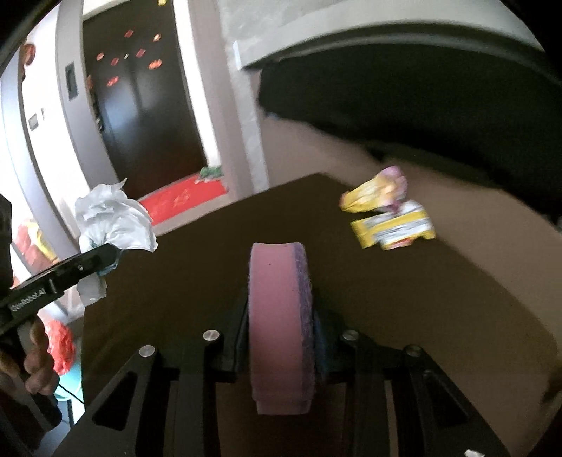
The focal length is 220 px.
> Tell me the distance between the camera and the red mat at pixel (183,200).
1604mm
> Tell me the distance between the camera and the spot at (228,90).
547mm
> Tell me the distance between the camera and the spot at (438,171).
211mm
> Tell me the distance between the camera and the spot at (296,197).
381mm
> Tell me the distance between the camera and the spot at (334,294).
217mm
> Tell me the distance between the camera and the spot at (358,348).
66mm
> How far is the red mat at pixel (183,200) from the spot at (438,171)?
1718mm
> checking depth order, the spot at (251,320) or the spot at (214,106) nearer the camera?
the spot at (251,320)
